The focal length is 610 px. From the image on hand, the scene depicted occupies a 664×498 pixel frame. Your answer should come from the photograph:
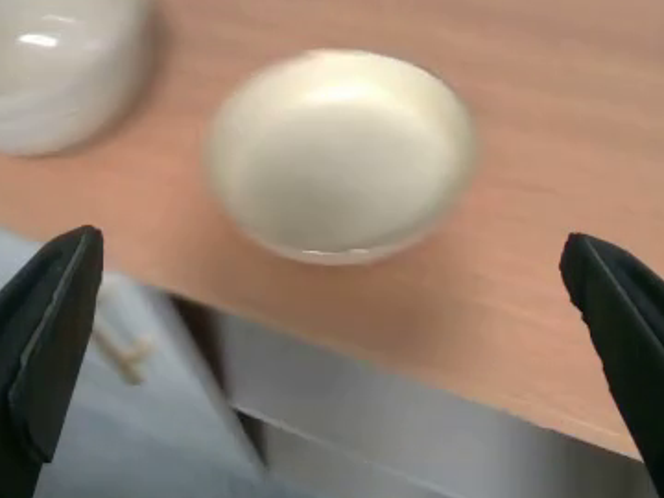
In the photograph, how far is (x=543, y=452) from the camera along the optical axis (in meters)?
0.607

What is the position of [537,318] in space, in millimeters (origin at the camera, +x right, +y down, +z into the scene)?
(97, 33, 294)

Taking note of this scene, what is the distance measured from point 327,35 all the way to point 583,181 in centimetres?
20.0

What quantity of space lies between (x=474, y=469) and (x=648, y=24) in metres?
0.416

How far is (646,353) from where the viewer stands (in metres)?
0.099

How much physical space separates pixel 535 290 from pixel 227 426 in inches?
18.71

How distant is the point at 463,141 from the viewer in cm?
34.3

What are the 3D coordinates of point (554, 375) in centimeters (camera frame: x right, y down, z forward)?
(9.9, 5.7, 27.8)

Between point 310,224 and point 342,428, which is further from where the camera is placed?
point 342,428

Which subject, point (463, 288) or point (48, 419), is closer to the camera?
point (48, 419)

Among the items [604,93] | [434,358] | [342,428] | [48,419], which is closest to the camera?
[48,419]

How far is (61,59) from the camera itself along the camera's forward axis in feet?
1.273

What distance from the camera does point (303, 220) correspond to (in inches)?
12.93

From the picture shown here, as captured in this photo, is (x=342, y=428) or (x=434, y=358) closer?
(x=434, y=358)

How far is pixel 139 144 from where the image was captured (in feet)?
1.199

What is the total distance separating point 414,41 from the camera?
1.391 feet

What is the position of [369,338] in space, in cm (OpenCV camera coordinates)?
(1.7, 4.3, 28.8)

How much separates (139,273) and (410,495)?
0.664 metres

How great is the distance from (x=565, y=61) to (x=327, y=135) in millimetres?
173

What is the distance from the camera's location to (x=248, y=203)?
0.336 m

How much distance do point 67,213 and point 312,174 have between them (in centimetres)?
14.1

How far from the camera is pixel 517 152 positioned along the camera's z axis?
14.17 inches

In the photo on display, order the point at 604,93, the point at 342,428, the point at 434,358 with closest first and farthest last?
1. the point at 434,358
2. the point at 604,93
3. the point at 342,428
